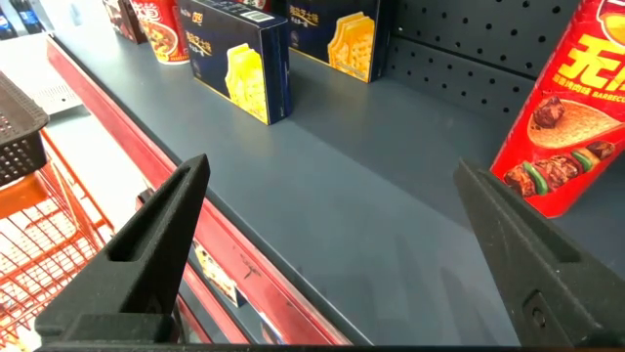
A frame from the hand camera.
**Can you tell how far the spot at [314, 73] is from the camera, in inches?**
approx. 17.6 inches

**Depth reading at the spot at [301, 128], in inches?**
approx. 14.2 inches

**How much is the distance from the spot at [503, 25] to the spot at [301, 128], in inches?**
approx. 9.3 inches

**Which one is deeper in the image, the spot at [308, 32] or the spot at [401, 104]?**
the spot at [308, 32]

**Can you tell if the spot at [408, 200] is closer to the camera than the spot at [503, 25]? Write 1 for yes and 0 for no.**
1

**How far are the spot at [505, 24] and the spot at [308, 32] from each other, in inches?**
approx. 10.0 inches

**Along the viewing direction, how far away is the spot at [505, 24], in inches?**
approx. 13.1 inches

**Report the point-to-point distance between the spot at [408, 200] and the spot at [401, 104]. Measure in inches.**
approx. 6.4 inches

